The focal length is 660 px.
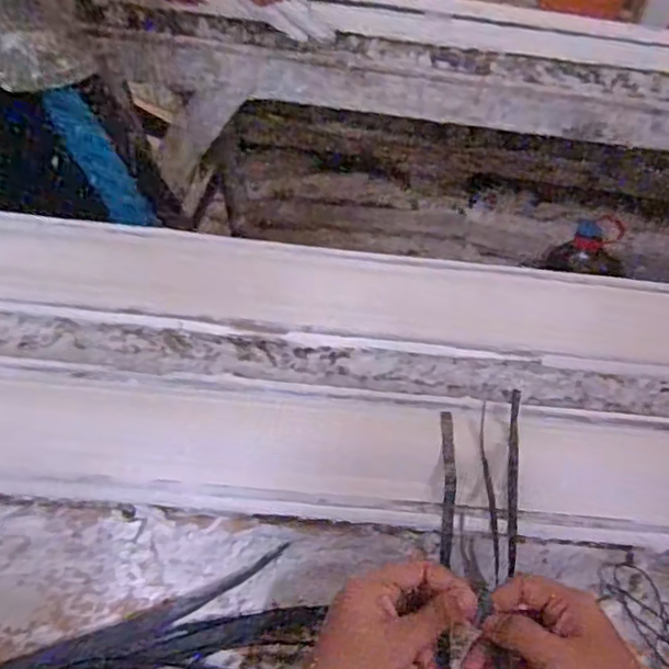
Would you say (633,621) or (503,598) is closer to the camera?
(503,598)

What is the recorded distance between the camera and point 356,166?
251.4 centimetres

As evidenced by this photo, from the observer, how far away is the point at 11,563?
20.05 inches

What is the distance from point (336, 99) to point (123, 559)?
1179 mm

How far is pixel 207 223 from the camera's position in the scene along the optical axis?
7.607 ft

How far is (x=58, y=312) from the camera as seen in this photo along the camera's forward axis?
0.688 m

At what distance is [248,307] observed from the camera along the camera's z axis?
28.19 inches

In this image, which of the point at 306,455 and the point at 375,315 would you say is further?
the point at 375,315

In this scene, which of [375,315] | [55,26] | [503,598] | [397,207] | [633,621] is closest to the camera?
[503,598]

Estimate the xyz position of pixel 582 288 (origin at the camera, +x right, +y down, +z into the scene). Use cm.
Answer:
(24.8, -4.4, 63.7)

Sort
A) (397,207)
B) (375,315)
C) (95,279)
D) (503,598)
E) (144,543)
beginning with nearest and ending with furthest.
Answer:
(503,598) < (144,543) < (375,315) < (95,279) < (397,207)

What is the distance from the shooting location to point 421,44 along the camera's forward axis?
1340mm

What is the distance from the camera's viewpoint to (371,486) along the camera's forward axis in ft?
1.631

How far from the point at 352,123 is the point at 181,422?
2.039m

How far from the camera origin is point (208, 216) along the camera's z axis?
2.310m

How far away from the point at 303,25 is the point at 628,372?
86.2cm

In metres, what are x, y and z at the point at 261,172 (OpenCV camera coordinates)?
(-0.211, -0.517, 2.474)

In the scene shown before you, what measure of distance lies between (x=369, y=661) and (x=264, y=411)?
0.257 m

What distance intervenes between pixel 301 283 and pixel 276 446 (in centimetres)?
20.3

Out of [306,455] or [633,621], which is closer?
[633,621]

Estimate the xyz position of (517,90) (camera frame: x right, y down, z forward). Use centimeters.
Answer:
(36.6, -46.2, 133.9)

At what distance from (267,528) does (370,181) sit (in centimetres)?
213.0

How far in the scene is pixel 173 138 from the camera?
153.9 centimetres
